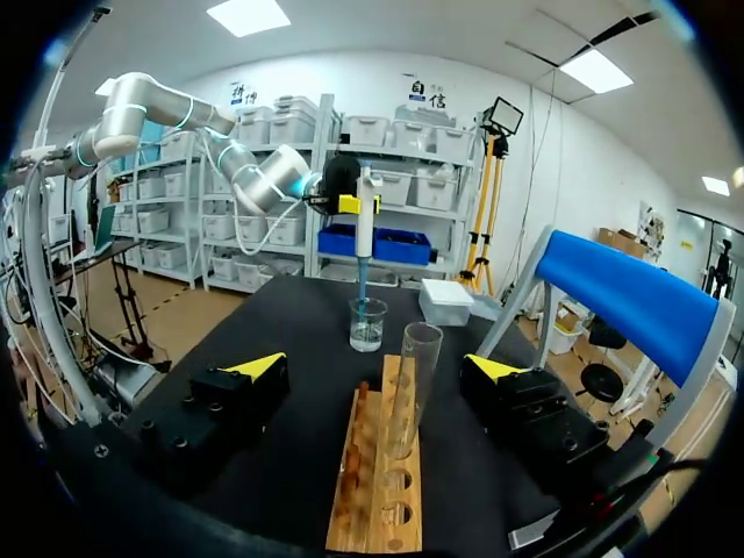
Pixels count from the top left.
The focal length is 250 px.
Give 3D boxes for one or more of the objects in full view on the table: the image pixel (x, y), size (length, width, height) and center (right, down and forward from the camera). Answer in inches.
- glass beaker: [422, 329]; [0.9, 0.8, 8.1]; [0.7, 4.9, 6.3] in

